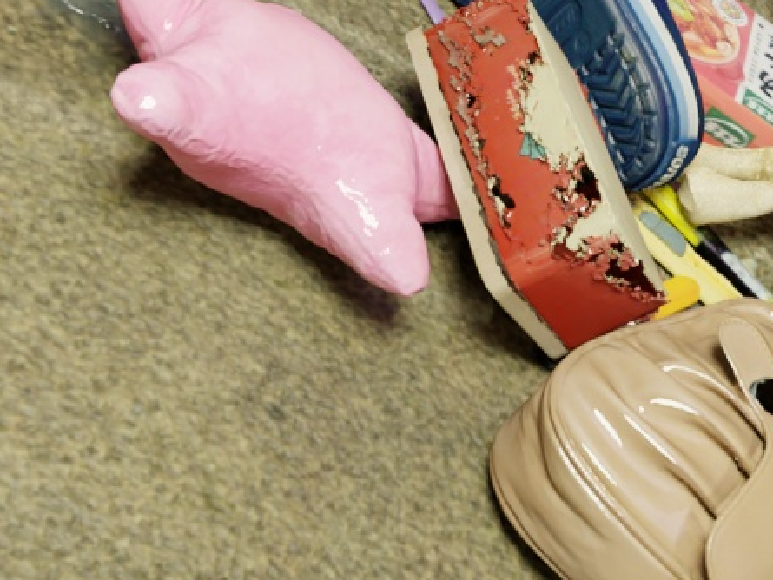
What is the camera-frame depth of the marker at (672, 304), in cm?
80.0
